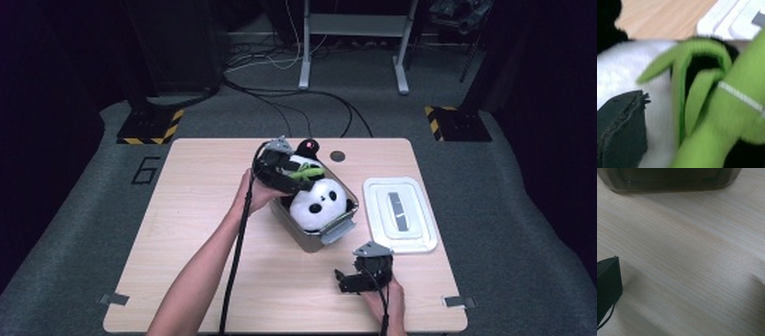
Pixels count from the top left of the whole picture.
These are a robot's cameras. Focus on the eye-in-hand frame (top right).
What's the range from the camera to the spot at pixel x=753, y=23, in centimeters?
38
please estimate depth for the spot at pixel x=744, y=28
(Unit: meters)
0.37
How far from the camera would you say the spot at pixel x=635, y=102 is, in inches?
4
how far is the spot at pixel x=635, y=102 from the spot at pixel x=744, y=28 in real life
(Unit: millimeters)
308
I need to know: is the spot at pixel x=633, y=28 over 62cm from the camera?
No.
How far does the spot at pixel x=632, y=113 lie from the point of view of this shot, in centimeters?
9
